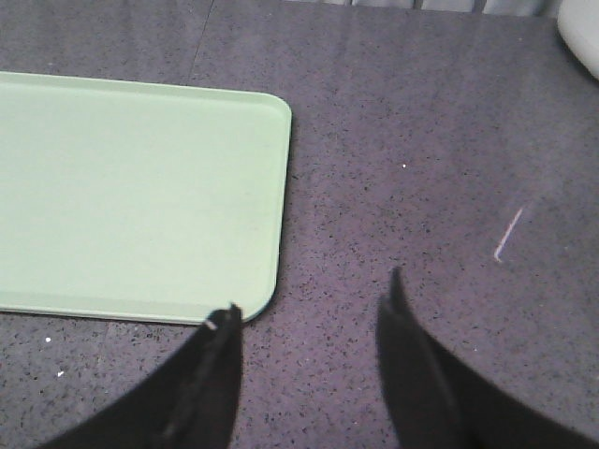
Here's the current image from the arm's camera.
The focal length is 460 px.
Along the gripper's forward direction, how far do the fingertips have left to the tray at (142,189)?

27.6 cm

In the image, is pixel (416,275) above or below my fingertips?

Above

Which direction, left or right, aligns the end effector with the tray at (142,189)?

Left

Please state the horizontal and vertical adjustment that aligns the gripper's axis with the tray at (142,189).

13.6 cm to the left / 4.8 cm down

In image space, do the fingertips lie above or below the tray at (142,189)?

Below

